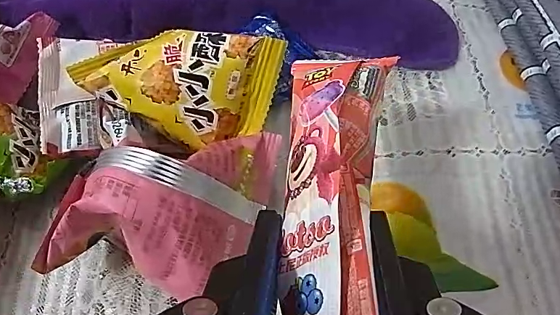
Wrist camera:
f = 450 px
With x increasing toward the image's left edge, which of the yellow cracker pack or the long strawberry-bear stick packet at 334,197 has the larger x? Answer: the yellow cracker pack
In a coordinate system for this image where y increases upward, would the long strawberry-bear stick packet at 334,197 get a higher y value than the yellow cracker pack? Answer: no
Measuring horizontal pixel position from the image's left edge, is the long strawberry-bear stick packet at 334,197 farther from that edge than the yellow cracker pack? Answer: yes
